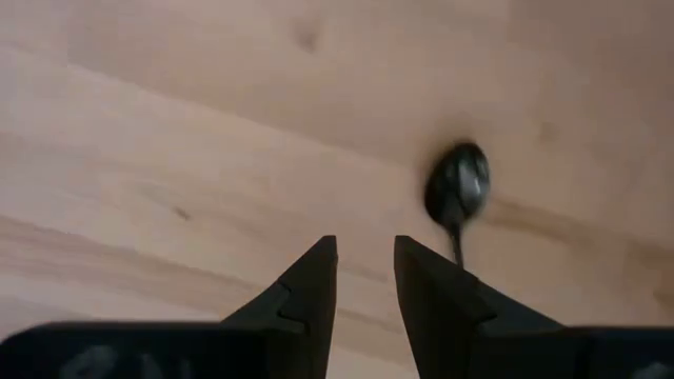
How far does the hand have to reach forward to get level with the spoon at column 457, row 188? (in cm) No need to be exact. Format: JSON -> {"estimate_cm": 8}
For the next grasp on the spoon at column 457, row 188, shift left or shift right? Format: JSON -> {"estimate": "right"}
